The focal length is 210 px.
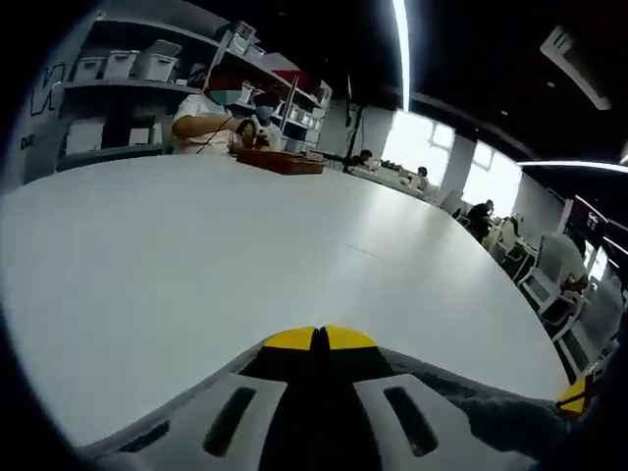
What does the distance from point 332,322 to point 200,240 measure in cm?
15.4

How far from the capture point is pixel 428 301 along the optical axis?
195mm

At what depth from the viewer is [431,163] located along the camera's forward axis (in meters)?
4.717

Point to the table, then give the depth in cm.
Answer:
(196, 255), 17.0 cm

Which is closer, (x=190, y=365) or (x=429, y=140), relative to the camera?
(x=190, y=365)

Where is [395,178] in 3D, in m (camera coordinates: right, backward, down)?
(1.384, -3.373, -0.997)

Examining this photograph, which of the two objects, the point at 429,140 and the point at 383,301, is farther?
the point at 429,140

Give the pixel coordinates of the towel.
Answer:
(505, 422)

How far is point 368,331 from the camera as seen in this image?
0.464 feet

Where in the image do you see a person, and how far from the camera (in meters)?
(211, 120), 0.883 meters

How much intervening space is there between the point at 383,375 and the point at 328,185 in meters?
0.680

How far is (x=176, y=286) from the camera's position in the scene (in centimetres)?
12.7

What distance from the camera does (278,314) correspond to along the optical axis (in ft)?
0.451

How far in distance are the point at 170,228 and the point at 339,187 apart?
0.613 m

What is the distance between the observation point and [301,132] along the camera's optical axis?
438.3 cm

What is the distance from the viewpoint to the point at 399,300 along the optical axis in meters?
0.186

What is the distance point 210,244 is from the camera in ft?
0.631

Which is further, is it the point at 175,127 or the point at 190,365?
the point at 175,127

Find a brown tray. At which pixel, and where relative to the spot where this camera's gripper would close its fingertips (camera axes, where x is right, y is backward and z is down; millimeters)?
(280, 162), offset (-134, -601, -317)

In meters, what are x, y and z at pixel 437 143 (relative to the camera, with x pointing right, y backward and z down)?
(3.235, -4.527, -2.455)

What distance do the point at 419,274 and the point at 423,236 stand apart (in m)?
0.214
